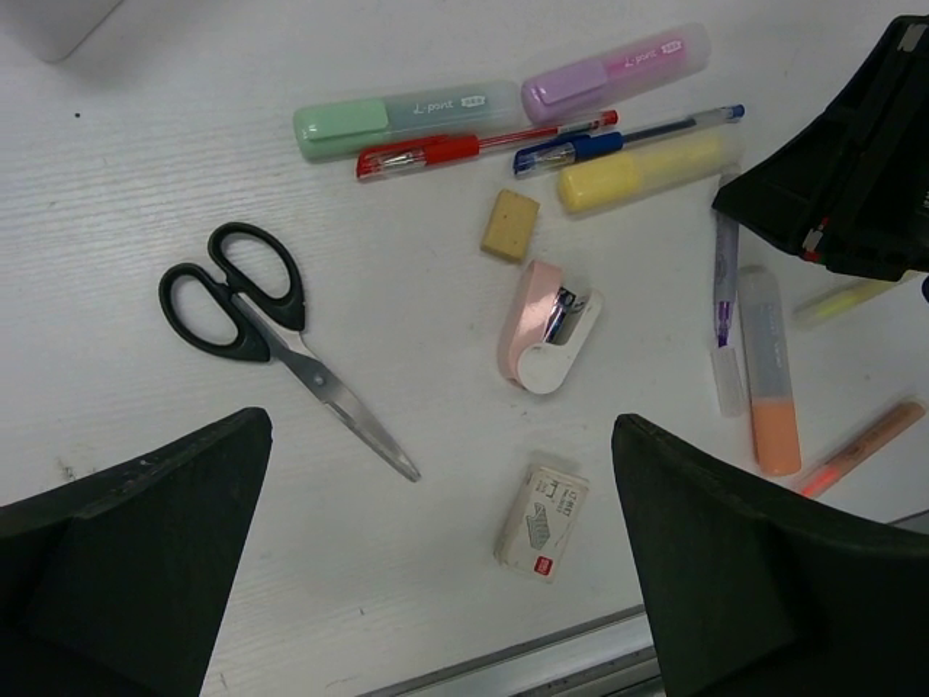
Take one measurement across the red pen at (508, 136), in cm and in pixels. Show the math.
Physical size ~ 14.6 cm
Edges: (357, 165), (617, 116)
Apparent size = sqrt((617 - 357)**2 + (165 - 116)**2) = 265 px
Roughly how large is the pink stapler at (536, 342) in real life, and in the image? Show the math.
Physical size ~ 5.5 cm
Edges: (516, 383), (564, 288)
Apparent size = sqrt((564 - 516)**2 + (383 - 288)**2) = 106 px
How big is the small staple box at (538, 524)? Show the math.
Physical size ~ 5.4 cm
Edges: (521, 570), (559, 472)
Apparent size = sqrt((559 - 521)**2 + (570 - 472)**2) = 105 px
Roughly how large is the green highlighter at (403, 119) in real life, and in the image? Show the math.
Physical size ~ 11.8 cm
Edges: (297, 136), (519, 101)
Apparent size = sqrt((519 - 297)**2 + (136 - 101)**2) = 225 px
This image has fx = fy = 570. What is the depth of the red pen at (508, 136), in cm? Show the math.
Depth = focal length * physical size / apparent size = 570 * 14.6 / 265 = 31.4 cm
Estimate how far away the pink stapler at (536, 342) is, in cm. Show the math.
Depth = focal length * physical size / apparent size = 570 * 5.5 / 106 = 29.6 cm
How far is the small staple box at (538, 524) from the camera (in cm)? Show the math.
Depth = focal length * physical size / apparent size = 570 * 5.4 / 105 = 29.3 cm
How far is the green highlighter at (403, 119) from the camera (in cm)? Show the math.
Depth = focal length * physical size / apparent size = 570 * 11.8 / 225 = 29.9 cm
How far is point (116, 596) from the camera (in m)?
0.085
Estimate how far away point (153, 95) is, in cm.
27.1
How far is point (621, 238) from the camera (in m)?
0.319
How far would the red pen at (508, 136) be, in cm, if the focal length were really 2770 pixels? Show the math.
Depth = focal length * physical size / apparent size = 2770 * 14.6 / 265 = 152.6 cm
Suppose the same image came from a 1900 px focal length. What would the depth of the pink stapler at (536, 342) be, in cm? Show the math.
Depth = focal length * physical size / apparent size = 1900 * 5.5 / 106 = 98.6 cm
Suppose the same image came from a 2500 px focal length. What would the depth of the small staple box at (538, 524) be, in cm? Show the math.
Depth = focal length * physical size / apparent size = 2500 * 5.4 / 105 = 128.6 cm
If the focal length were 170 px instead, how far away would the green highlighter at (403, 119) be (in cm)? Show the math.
Depth = focal length * physical size / apparent size = 170 * 11.8 / 225 = 8.9 cm
